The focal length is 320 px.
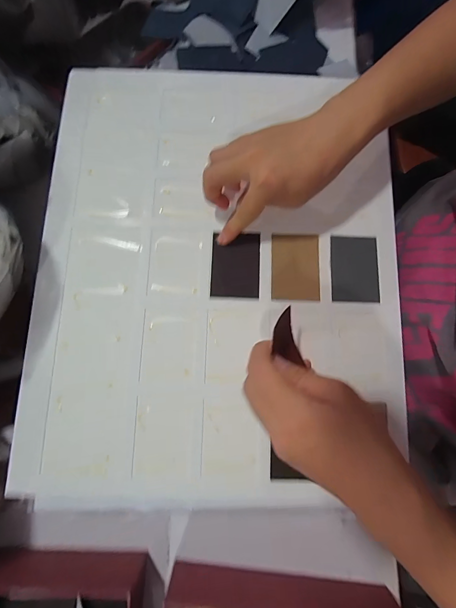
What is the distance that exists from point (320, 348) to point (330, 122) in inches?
7.86

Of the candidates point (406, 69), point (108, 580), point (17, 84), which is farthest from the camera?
point (17, 84)

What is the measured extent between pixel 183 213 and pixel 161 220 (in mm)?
24

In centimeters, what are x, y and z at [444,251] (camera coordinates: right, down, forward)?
(20.9, -5.2, 30.2)

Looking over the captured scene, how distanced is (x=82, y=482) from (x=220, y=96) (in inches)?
15.64

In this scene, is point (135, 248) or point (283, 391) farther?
point (135, 248)

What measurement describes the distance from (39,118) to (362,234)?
1.174 feet

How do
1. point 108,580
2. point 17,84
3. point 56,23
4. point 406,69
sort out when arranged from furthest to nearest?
point 56,23 > point 17,84 > point 108,580 > point 406,69

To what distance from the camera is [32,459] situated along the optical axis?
29.8 cm

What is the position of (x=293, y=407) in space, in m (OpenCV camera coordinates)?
(0.042, 0.065, 0.211)

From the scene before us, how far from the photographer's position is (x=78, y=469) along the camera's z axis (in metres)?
0.295

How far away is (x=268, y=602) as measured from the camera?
288mm

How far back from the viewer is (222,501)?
11.59 inches

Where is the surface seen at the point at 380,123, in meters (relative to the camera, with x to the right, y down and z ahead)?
(0.126, -0.149, 0.252)

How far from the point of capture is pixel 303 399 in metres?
0.213

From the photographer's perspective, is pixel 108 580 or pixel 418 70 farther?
pixel 108 580

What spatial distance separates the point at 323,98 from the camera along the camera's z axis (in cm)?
33.8

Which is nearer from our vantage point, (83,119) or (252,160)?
(252,160)

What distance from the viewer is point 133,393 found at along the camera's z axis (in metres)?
0.302

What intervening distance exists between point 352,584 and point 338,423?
23.0cm

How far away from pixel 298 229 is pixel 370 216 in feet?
0.246

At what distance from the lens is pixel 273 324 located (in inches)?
12.24

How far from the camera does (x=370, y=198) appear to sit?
0.326 m
